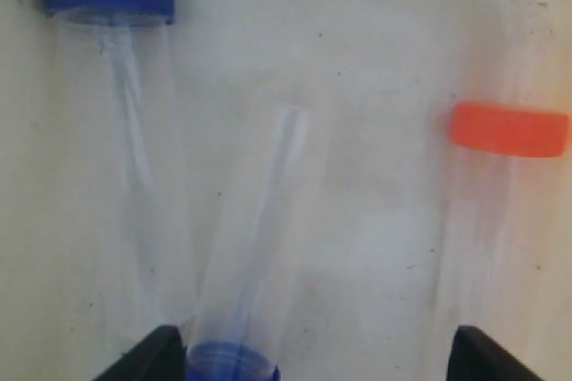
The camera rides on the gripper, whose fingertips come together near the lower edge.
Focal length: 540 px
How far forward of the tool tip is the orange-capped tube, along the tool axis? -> 6.2 centimeters.
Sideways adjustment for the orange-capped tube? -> 5.8 centimeters right.
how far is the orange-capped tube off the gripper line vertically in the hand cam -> 4.1 centimeters up.
